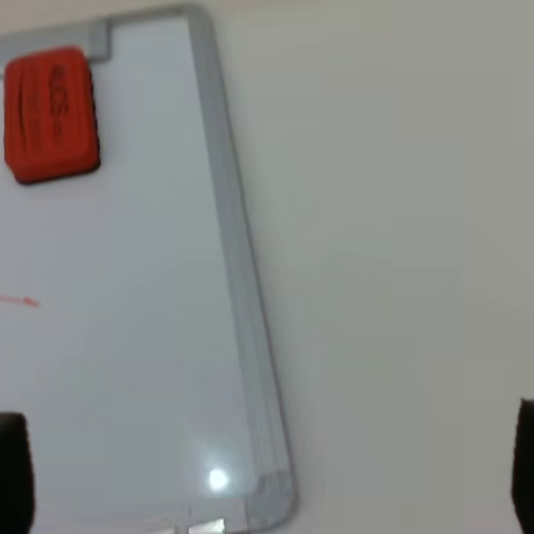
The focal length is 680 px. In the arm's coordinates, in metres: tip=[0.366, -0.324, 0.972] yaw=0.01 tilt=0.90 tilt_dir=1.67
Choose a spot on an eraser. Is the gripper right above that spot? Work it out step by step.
Eraser: at (51, 111)
Going straight down, the gripper lands: below the picture
Gap right in the picture ~ -0.147 m
Gap up in the picture ~ 0.272 m
Picture right, in the arm's axes = (cos(yaw), sin(yaw)) = (cos(0.01), sin(0.01)) = (1.000, 0.010)
Picture up, in the arm's axes = (-sin(yaw), cos(yaw)) = (-0.010, 1.000)
Move = gap right * picture right + gap up * picture up = -0.147 * (1.000, 0.010) + 0.272 * (-0.010, 1.000) = (-0.150, 0.271) m
Goal = tip + move = (0.366, -0.324) + (-0.150, 0.271) = (0.216, -0.053) m
Distance to move = sqrt((-0.150)**2 + 0.271**2) = 0.310 m
Lined up (within 0.02 m)? 0.310 >= 0.02, so no
